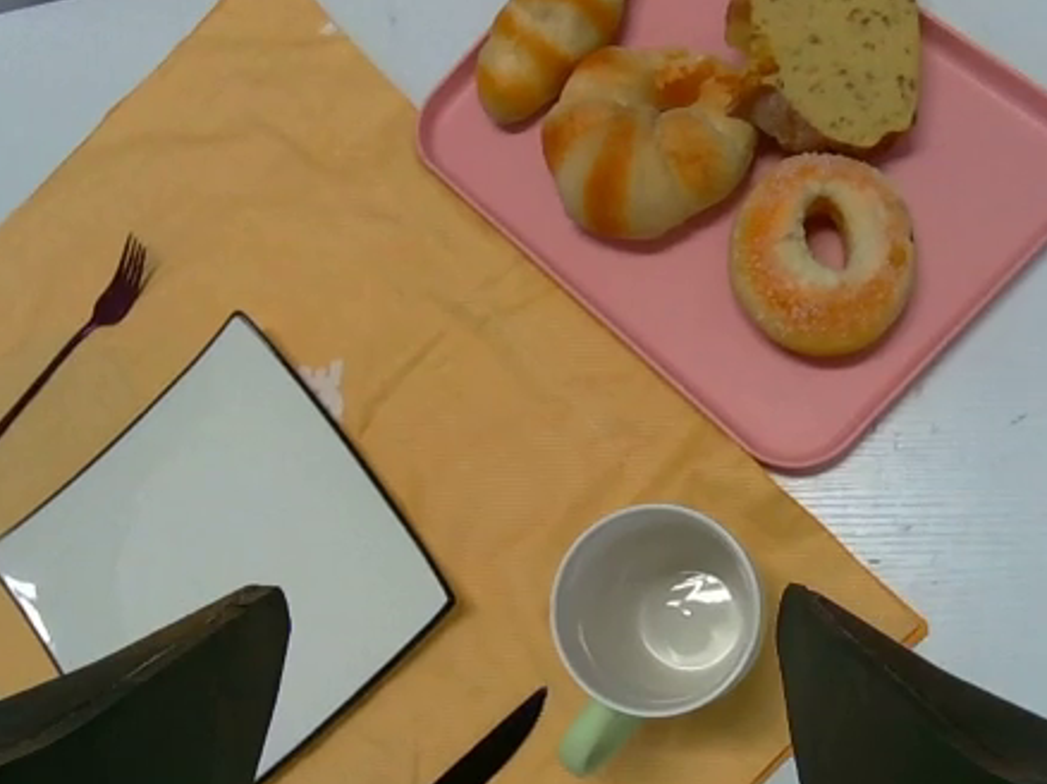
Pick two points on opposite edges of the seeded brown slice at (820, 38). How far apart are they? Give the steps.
Physical size ≈ 8.8 cm
Edge pixels: (733, 47), (918, 30)
Size in pixels = √((918 − 733)² + (47 − 30)²) = 186 px
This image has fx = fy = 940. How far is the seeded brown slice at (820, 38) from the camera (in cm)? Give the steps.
Depth = focal length × physical size / size in pixels = 940 × 8.8 / 186 = 44.5 cm
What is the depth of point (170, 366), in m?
0.557
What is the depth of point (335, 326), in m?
0.530
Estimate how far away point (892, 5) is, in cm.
44.1
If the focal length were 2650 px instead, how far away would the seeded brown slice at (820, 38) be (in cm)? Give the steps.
Depth = focal length × physical size / size in pixels = 2650 × 8.8 / 186 = 125.4 cm
